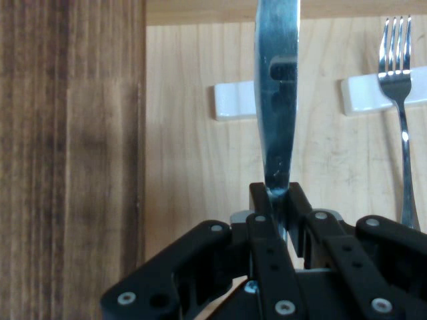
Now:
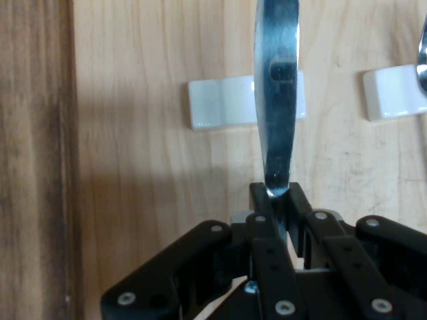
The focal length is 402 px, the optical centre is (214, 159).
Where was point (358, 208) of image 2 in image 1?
[337, 179]
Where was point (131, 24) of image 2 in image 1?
[174, 44]
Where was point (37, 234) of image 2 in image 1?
[121, 164]
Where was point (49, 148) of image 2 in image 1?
[131, 111]
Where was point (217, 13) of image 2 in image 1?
[236, 38]
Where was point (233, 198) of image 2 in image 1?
[245, 170]
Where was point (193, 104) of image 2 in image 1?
[217, 100]
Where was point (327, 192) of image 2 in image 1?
[314, 167]
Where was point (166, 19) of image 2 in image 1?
[199, 41]
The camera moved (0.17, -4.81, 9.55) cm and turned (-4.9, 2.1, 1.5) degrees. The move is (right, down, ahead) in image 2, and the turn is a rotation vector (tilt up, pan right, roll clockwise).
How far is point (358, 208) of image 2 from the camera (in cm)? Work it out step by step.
Same point in image 1: (337, 179)
Lens distortion: small
With the camera's turn undone = (337, 179) rotated by (4.9, -2.1, -1.5) degrees = (321, 142)
Disparity in y = 142 - 208 = -66 px
Pixels from centre = 142 - 159 = -17 px
Depth = (focal length × move down - pixels from centre × move ahead) / disparity = (402 × (-4.81) - (-17) × 9.55) / (-66) = (-1933.62 - (-162.35)) / (-66) = -1771.27 / (-66) = 26.8 cm
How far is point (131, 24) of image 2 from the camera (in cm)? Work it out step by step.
Same point in image 1: (174, 44)
Lens distortion: small
With the camera's turn undone = (174, 44) rotated by (4.9, -2.1, -1.5) degrees = (154, 6)
Disparity in x = 154 - 131 = 23 px
Pixels from centre = 154 - 214 = -60 px
Depth = (focal length × move right - pixels from centre × move ahead) / disparity = (402 × 0.17 - (-60) × 9.55) / 23 = (68.34 - (-573)) / 23 = 641.34 / 23 = 27.9 cm
